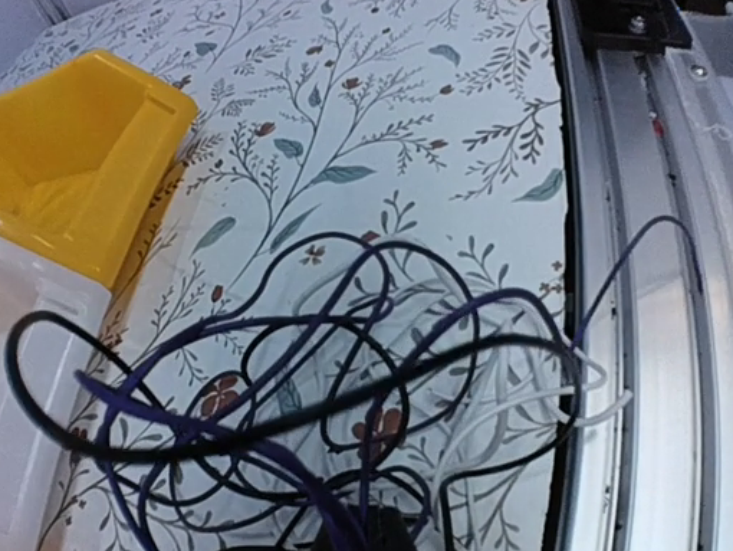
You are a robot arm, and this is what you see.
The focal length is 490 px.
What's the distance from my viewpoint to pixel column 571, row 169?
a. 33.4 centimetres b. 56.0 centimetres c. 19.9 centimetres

c

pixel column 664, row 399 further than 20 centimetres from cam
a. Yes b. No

b

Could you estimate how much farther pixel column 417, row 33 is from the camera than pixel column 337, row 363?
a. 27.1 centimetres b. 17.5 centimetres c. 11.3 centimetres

c

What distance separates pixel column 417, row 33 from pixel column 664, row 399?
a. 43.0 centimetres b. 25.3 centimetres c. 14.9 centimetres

b

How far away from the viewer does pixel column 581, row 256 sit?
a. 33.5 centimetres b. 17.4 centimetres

b

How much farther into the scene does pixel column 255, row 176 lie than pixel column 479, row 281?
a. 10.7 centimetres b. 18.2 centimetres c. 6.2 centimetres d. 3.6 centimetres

c

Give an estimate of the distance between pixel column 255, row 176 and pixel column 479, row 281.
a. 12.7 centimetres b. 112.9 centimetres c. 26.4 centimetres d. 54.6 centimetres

a

